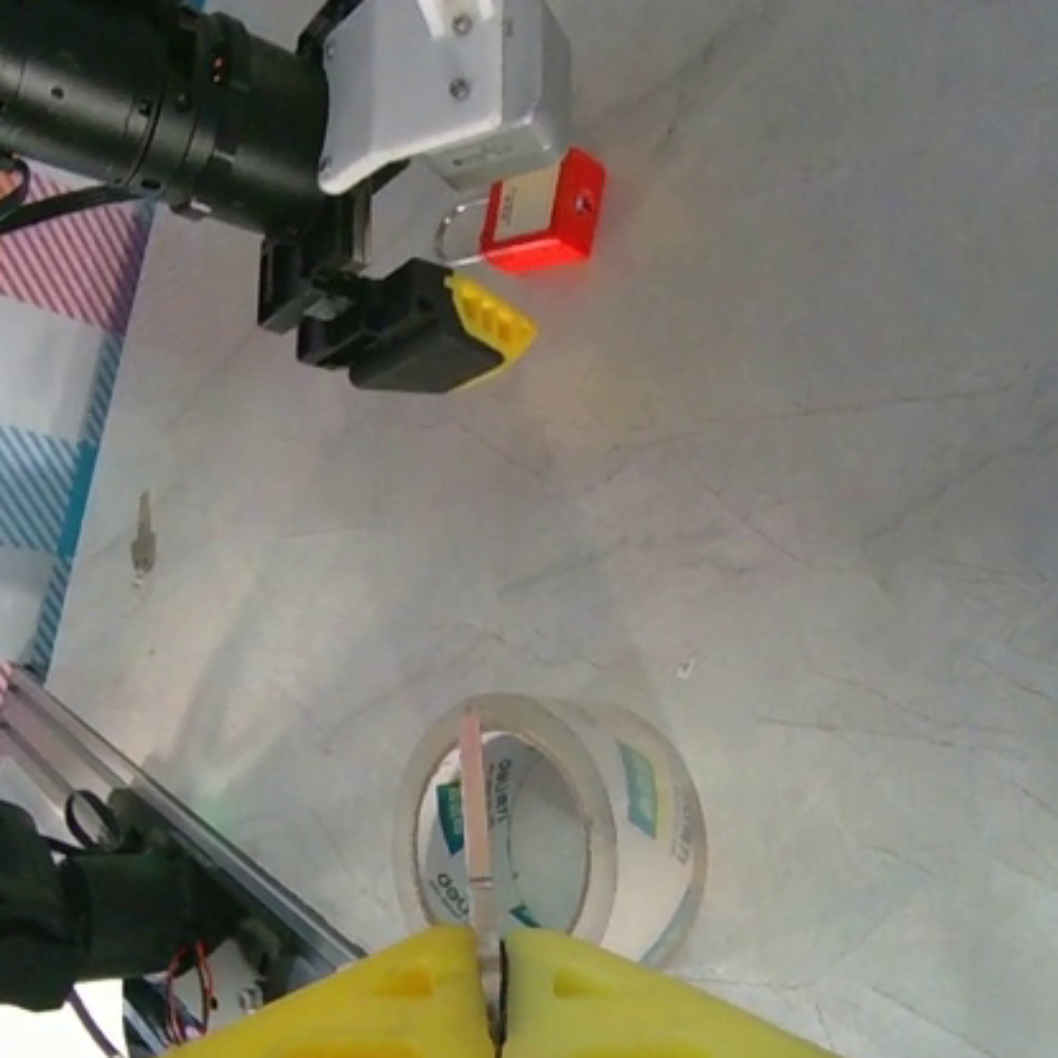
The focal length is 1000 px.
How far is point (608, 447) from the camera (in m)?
0.378
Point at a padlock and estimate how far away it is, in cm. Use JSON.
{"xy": [544, 217], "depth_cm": 38.7}
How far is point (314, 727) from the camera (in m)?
0.483
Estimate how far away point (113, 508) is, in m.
0.676
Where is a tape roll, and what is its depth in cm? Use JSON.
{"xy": [595, 804], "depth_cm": 30.0}
